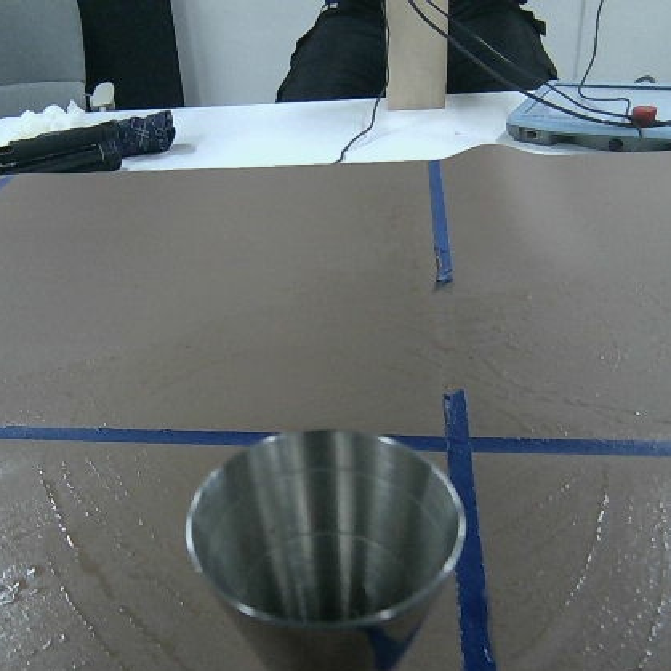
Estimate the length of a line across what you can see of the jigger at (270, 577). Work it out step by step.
Real size ≈ 4.1 cm
Endpoints: (190, 550), (419, 629)
Size in the image = √((419 − 190)² + (629 − 550)²) = 242 px
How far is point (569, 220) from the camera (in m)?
0.519
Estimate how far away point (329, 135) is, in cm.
112.1
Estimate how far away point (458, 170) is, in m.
0.621
